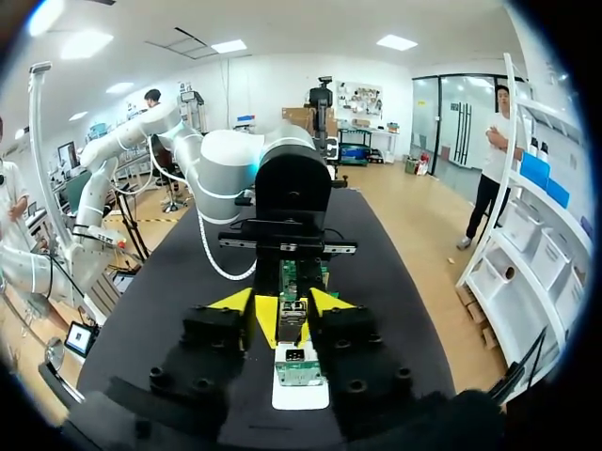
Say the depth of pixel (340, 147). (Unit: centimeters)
~358cm

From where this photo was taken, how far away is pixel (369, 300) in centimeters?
~35cm

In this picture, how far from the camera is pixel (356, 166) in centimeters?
~364cm

